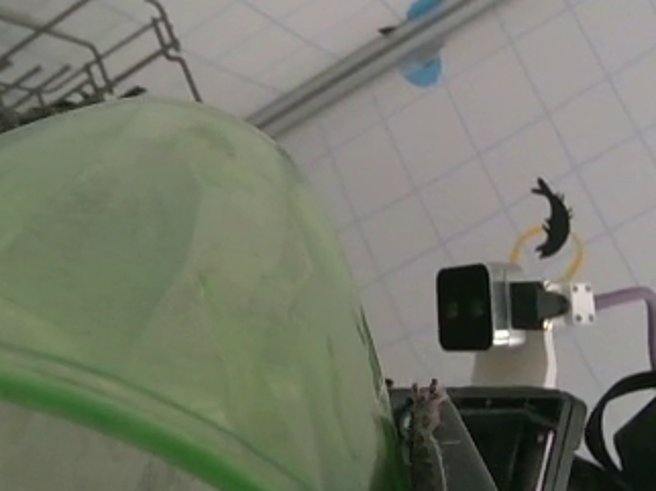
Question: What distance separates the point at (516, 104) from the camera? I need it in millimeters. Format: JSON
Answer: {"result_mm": 863}

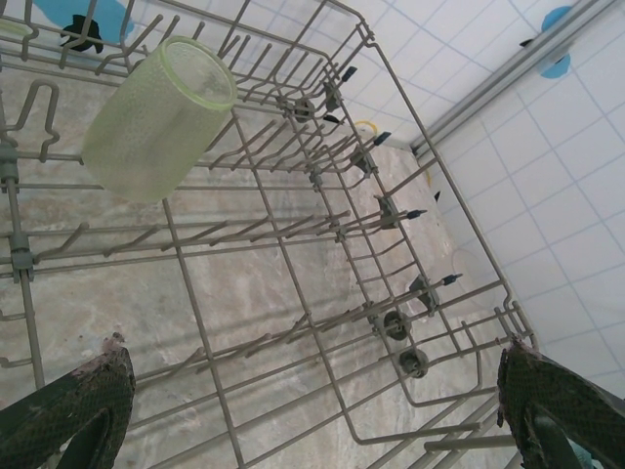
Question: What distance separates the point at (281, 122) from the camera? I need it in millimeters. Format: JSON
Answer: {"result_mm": 549}

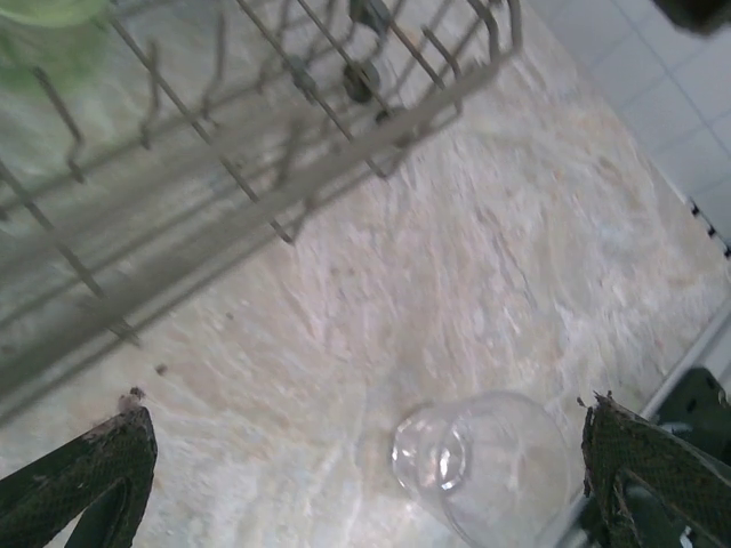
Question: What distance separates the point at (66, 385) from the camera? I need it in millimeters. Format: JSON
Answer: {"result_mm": 263}

